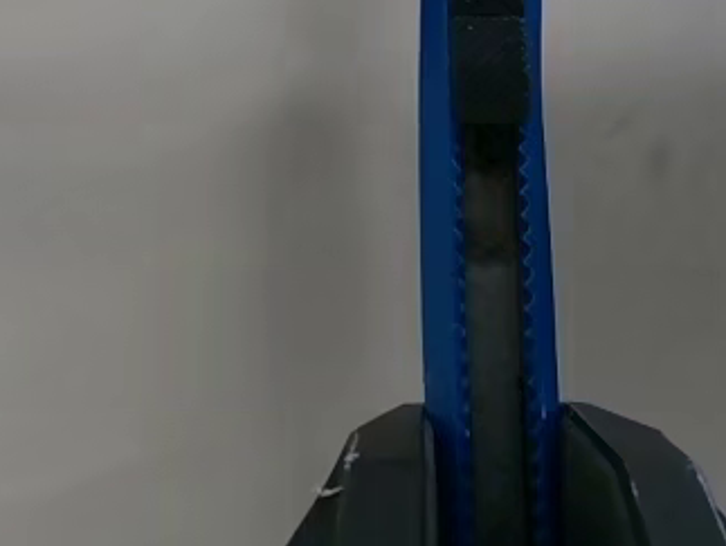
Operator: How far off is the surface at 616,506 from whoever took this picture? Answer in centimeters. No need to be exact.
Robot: 7
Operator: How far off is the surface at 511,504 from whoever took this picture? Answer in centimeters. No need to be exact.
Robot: 8
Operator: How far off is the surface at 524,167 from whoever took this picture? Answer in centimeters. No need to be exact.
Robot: 10
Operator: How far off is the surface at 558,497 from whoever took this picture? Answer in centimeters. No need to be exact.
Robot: 8
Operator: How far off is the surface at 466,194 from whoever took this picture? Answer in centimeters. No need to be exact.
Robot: 10
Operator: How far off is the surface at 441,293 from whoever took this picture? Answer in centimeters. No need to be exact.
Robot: 9
